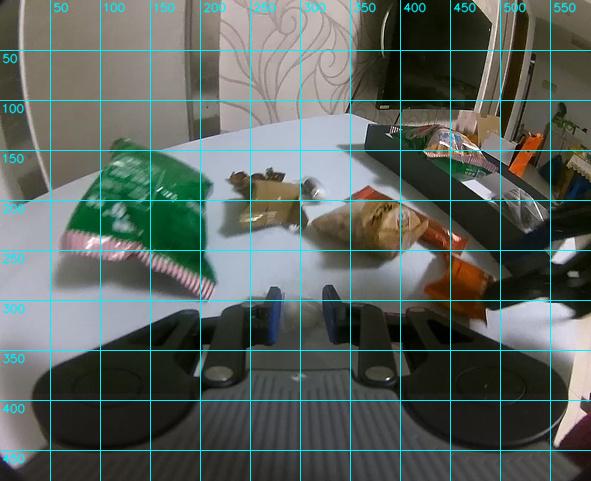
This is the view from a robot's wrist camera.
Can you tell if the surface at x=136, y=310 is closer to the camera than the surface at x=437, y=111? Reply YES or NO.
YES
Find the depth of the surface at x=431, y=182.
11.3 inches.
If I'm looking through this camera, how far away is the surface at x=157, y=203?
About 5.8 inches.
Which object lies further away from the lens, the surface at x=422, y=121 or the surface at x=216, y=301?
I'd go with the surface at x=422, y=121.
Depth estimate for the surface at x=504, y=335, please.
6.1 inches, roughly.
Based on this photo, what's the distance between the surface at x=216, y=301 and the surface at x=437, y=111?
About 49.8 inches apart.
